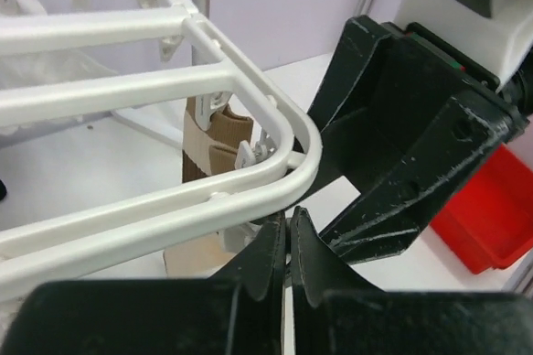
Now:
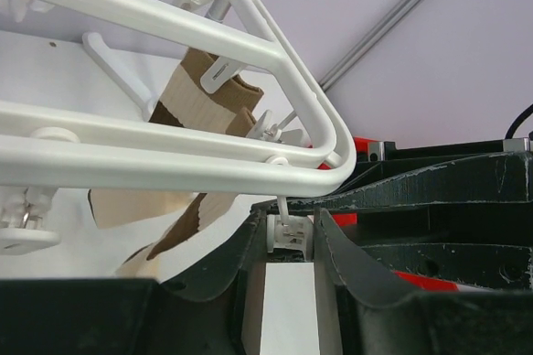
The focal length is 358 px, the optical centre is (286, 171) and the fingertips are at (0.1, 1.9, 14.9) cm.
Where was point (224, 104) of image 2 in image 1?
[220, 139]
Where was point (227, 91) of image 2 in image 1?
[218, 126]
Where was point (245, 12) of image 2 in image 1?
[197, 41]
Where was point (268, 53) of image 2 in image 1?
[218, 76]
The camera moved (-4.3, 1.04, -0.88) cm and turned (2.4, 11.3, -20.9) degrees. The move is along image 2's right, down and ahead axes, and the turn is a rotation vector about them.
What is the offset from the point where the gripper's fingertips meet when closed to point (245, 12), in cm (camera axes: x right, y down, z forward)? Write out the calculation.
Match in image 1: (197, 41)
Lens distortion: small
Without the rotation = (197, 41) rotated by (-2.4, -11.3, 20.9) degrees = (175, 14)
Parallax in x = 175 - 245 = -70 px
Pixels from centre = 175 - 286 = -111 px
Depth = (focal length * move right - pixels from centre * move ahead) / parallax = (358 * (-4.3) - (-111) * (-0.88)) / (-70) = (-1539.4 - 97.68) / (-70) = -1637.08 / (-70) = 23.4 cm
Right of the camera = (x - centre x) * depth / focal length = (245 - 286) * 23.4 / 358 = -2.7 cm
Down from the camera = (y - centre y) * depth / focal length = (12 - 171) * 23.4 / 358 = -10.4 cm
Offset = (right, down, depth) - fingertips = (-2.7, -10.4, 23.4) - (0.1, 1.9, 14.9) = (-2.8, -12.3, 8.5) cm
Between the fingers? no
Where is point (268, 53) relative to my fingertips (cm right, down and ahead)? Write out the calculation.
Match in image 1: (218, 76)
Lens distortion: small
Without the rotation = (218, 76) rotated by (-2.4, -11.3, 20.9) degrees = (182, 56)
Parallax in x = 182 - 268 = -86 px
Pixels from centre = 182 - 286 = -104 px
Depth = (focal length * move right - pixels from centre * move ahead) / parallax = (358 * (-4.3) - (-104) * (-0.88)) / (-86) = (-1539.4 - 91.52) / (-86) = -1630.92 / (-86) = 19.0 cm
Right of the camera = (x - centre x) * depth / focal length = (268 - 286) * 19.0 / 358 = -1.0 cm
Down from the camera = (y - centre y) * depth / focal length = (53 - 171) * 19.0 / 358 = -6.3 cm
Offset = (right, down, depth) - fingertips = (-1.0, -6.3, 19.0) - (0.1, 1.9, 14.9) = (-1.1, -8.2, 4.1) cm
Between the fingers? no
